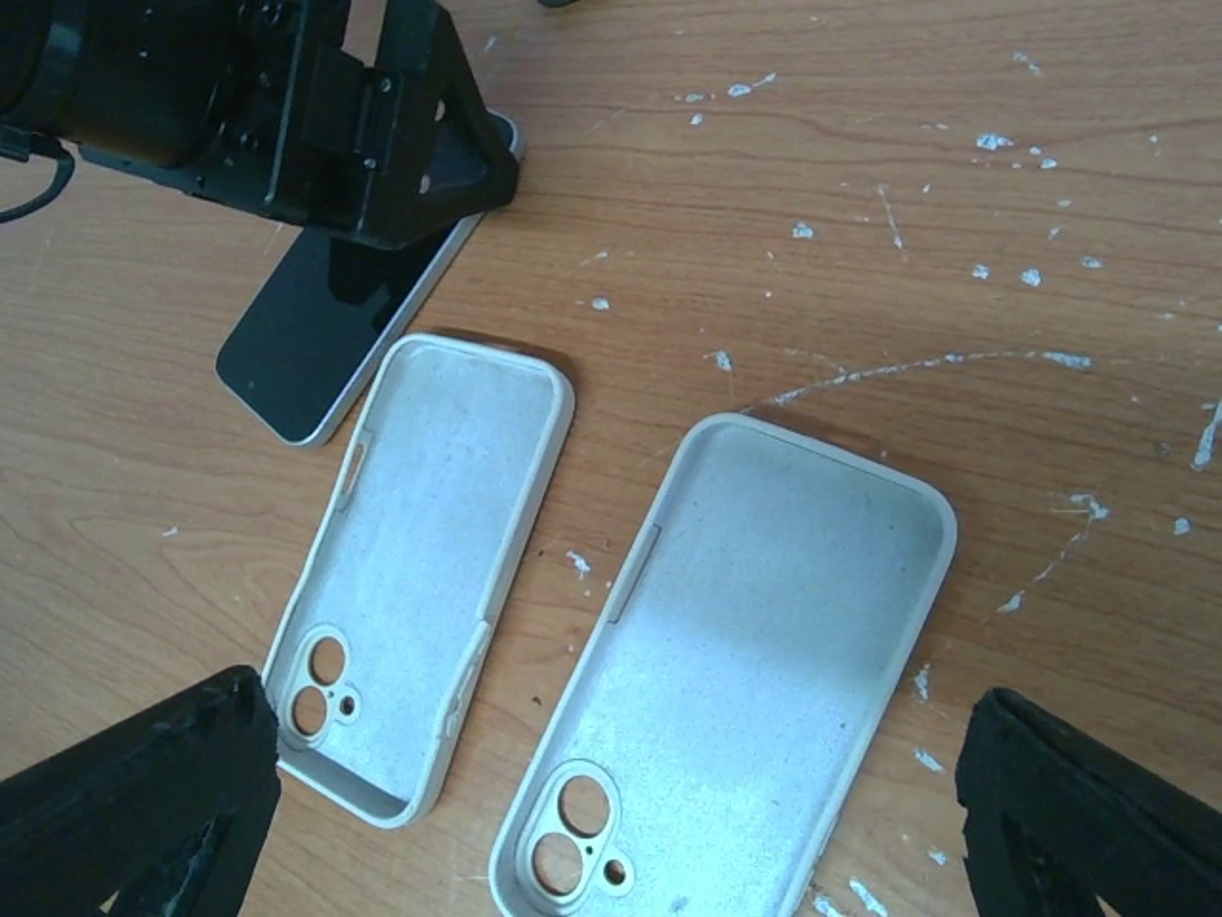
**Question:** Would the phone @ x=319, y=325 be cut away before the middle if you cropped the photo bit by bit from its left side?
Options: yes | no
**Answer:** yes

**Question:** The phone would vanish from the frame earliest under a pan in which direction, left or right?
Options: right | left
**Answer:** right

